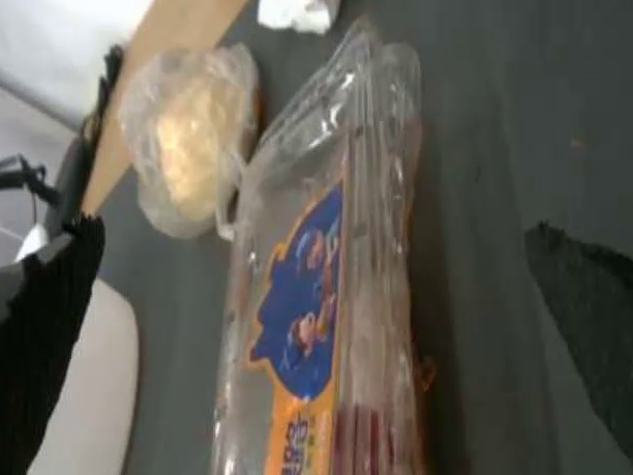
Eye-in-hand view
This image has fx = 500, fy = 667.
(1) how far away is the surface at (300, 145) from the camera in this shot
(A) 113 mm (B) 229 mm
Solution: B
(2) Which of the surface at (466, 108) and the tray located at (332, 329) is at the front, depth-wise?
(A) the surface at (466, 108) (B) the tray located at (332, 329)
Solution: B
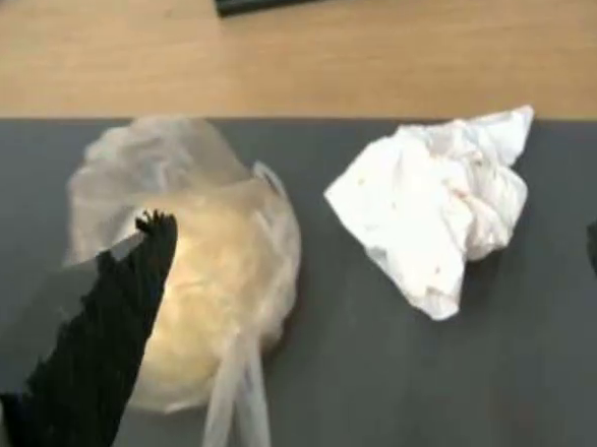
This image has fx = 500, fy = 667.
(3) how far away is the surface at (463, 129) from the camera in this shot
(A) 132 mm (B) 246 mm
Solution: B
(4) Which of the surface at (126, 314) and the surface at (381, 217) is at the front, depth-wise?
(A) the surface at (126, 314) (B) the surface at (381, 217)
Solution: A
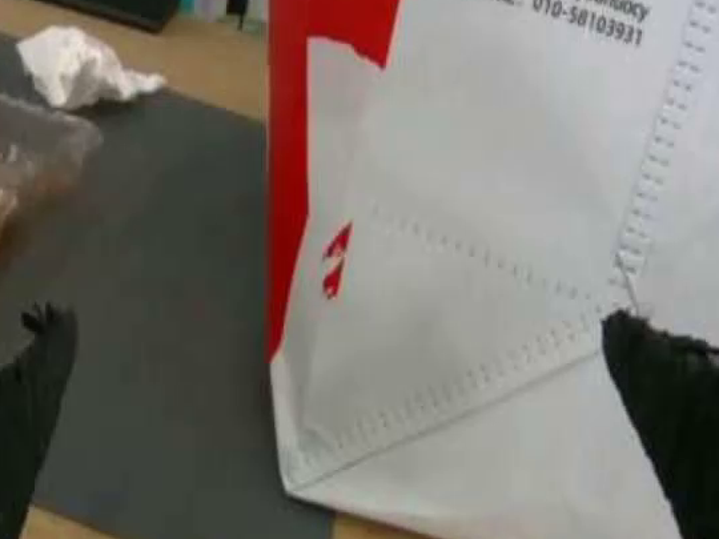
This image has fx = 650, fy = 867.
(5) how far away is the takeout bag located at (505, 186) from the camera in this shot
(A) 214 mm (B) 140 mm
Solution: A
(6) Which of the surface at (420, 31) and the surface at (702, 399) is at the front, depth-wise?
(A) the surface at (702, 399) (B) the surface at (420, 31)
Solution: A
